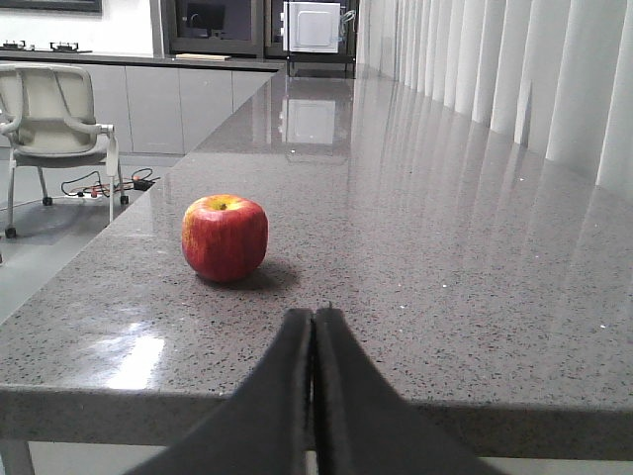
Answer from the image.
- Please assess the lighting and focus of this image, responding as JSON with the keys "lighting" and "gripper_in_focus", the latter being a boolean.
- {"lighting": "bright", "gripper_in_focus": false}
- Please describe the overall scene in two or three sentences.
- A long, speckled grey countertop extends away from the camera, with a red apple resting on its left side near the front. A light-coloured chair stands on the floor to the left, and a white, ridged surface runs along the right side in the background. The dark tip of the gripper is visible at the bottom of the image.
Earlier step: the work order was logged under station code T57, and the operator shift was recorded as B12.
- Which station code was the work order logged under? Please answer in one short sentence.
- The work order was logged under station code T57.
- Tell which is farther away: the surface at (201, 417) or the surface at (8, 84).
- I'd go with the surface at (8, 84).
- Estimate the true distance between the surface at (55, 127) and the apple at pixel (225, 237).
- That's roughly 254.5 cm.
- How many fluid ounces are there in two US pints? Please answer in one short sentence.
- There are 32 US fluid ounces in two US pints.
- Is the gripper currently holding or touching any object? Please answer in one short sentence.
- The gripper does not appear to be holding or touching any object.
